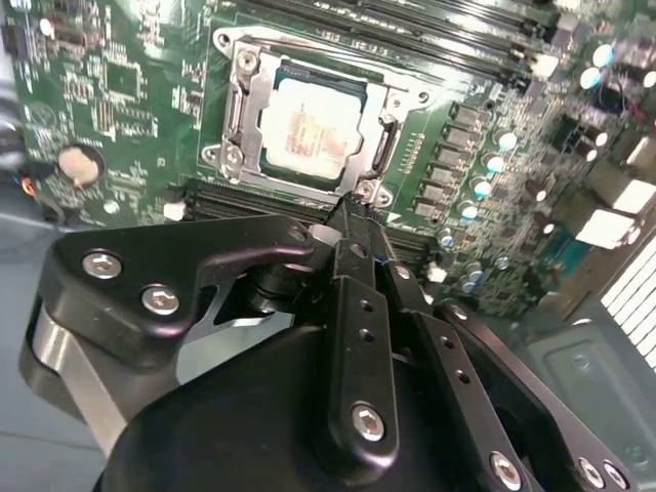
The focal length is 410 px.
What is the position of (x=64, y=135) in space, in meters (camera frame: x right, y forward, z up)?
(-0.134, 0.207, 0.056)

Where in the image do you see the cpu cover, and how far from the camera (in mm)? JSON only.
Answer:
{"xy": [381, 97], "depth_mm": 183}

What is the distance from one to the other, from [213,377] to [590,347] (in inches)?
7.67

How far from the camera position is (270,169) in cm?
21.0

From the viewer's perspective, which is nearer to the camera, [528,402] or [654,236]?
[528,402]

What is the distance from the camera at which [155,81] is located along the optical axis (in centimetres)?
19.0

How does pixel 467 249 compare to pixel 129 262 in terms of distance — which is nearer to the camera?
pixel 129 262

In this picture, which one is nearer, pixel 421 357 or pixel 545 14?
pixel 421 357

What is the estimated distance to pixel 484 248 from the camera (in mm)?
235

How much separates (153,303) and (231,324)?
3.7 centimetres

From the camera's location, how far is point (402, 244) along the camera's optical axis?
23.5cm

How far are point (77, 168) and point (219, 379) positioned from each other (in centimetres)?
19.3

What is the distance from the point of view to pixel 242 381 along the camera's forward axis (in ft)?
0.219

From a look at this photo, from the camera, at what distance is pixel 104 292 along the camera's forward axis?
0.065 meters

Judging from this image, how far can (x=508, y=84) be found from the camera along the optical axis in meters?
0.180

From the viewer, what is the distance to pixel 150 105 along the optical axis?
0.196 meters

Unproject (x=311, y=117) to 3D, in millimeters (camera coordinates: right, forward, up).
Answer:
(-7, 189, 59)

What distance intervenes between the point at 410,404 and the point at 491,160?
6.02 inches
